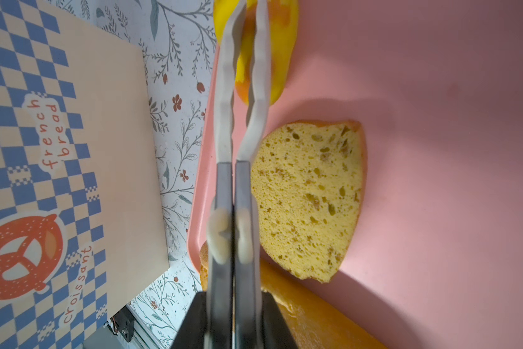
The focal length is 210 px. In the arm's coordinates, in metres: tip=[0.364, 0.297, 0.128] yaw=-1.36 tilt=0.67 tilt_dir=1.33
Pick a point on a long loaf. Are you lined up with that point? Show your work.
Long loaf: pixel (326, 334)
Spot straight below the gripper: (296, 236)
Gap right in the image ≈ 0.030 m
Gap up in the image ≈ -0.057 m
Image right, in the arm's axes = (cos(yaw), sin(yaw)) = (cos(-1.36), sin(-1.36)) = (0.209, -0.978)
Image up, in the arm's axes = (-sin(yaw), cos(yaw)) = (0.978, 0.209)
Move = gap right · image right + gap up · image up = 0.030 · (0.209, -0.978) + (-0.057) · (0.978, 0.209) = (-0.049, -0.041) m
Target = tip + move = (0.364, 0.297) + (-0.049, -0.041) = (0.315, 0.256) m
Length of the move = √((-0.049)² + (-0.041)²) = 0.064 m
Lined up (within 0.02 m)? 0.064 ≥ 0.02, so no
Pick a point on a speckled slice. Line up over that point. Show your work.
Speckled slice: pixel (307, 199)
Spot straight below the gripper: (296, 236)
Gap right in the image ≈ 0.007 m
Gap up in the image ≈ 0.028 m
Image right, in the arm's axes = (cos(yaw), sin(yaw)) = (cos(-1.36), sin(-1.36)) = (0.209, -0.978)
Image up, in the arm's axes = (-sin(yaw), cos(yaw)) = (0.978, 0.209)
Move = gap right · image right + gap up · image up = 0.007 · (0.209, -0.978) + 0.028 · (0.978, 0.209) = (0.029, -0.001) m
Target = tip + move = (0.364, 0.297) + (0.029, -0.001) = (0.393, 0.296) m
Length of the move = √(0.029² + (-0.001)²) = 0.029 m
Lined up before moving (within 0.02 m)? 0.029 ≥ 0.02, so no
